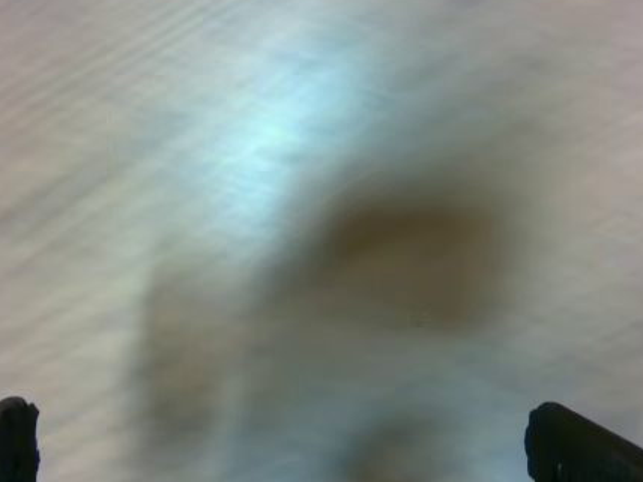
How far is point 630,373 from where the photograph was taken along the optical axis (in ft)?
0.43

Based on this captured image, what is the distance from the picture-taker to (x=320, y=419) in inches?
5.42

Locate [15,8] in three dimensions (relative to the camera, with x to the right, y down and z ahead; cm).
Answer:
(-8.5, -6.5, 13.0)

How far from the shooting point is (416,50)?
0.13 metres

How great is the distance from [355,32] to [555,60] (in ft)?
0.17

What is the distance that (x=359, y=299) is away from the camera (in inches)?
5.26

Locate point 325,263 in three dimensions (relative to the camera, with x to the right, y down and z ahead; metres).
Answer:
(0.001, 0.006, 0.133)

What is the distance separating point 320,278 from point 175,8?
8.2 centimetres

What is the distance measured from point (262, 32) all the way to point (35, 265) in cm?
9.2

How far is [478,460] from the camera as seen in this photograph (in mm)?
136

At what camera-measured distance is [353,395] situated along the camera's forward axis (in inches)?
5.37

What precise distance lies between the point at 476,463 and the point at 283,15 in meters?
0.13

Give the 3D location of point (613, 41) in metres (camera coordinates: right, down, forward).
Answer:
(0.072, -0.049, 0.124)

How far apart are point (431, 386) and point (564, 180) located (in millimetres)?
64

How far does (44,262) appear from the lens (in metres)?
0.14

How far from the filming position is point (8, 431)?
8.2cm

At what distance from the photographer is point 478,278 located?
13.1 centimetres

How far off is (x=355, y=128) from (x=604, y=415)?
0.10 m
